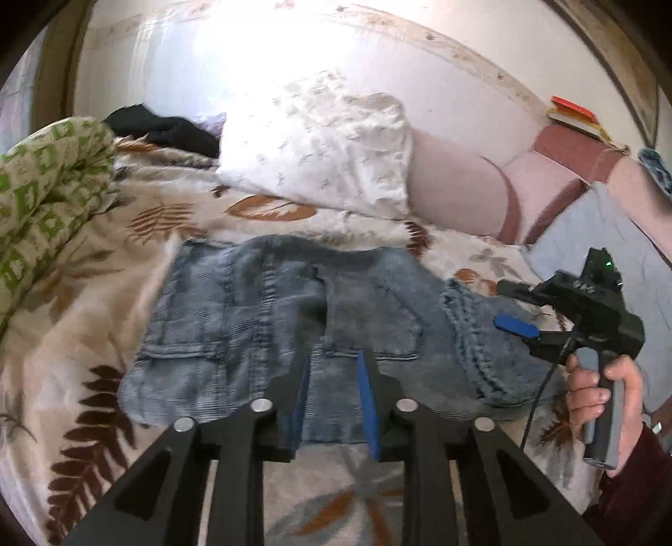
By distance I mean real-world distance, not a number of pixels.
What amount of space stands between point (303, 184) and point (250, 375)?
1.182 feet

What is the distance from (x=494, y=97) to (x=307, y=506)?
1120 mm

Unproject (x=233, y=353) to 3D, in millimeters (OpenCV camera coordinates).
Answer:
(-63, 41, 154)

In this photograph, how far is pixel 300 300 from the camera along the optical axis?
0.619ft

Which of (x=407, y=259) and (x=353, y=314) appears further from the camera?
(x=407, y=259)

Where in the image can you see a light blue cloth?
[588,239]

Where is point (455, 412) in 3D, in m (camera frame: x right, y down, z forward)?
(0.096, 0.096, 0.168)

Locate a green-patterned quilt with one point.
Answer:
(46, 188)

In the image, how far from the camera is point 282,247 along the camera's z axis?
9.61 inches

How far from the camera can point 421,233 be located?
48.1 cm

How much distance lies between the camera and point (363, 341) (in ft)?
0.664

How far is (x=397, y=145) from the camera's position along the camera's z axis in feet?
1.581

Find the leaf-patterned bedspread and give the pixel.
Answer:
(84, 378)

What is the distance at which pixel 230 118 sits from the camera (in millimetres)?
398

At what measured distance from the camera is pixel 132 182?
347 millimetres

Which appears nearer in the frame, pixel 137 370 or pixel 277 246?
pixel 137 370

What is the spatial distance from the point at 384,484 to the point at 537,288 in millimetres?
215

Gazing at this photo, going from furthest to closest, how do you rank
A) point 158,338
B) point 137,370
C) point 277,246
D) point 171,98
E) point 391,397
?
point 171,98, point 277,246, point 158,338, point 137,370, point 391,397

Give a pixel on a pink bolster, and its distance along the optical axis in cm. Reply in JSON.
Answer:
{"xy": [454, 188], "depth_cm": 55.4}

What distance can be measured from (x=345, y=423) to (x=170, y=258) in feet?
0.760

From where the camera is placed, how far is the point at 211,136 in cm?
44.6

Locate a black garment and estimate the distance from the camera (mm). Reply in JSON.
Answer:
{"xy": [168, 129], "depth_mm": 392}

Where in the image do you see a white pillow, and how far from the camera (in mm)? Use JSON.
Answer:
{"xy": [328, 155], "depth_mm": 409}
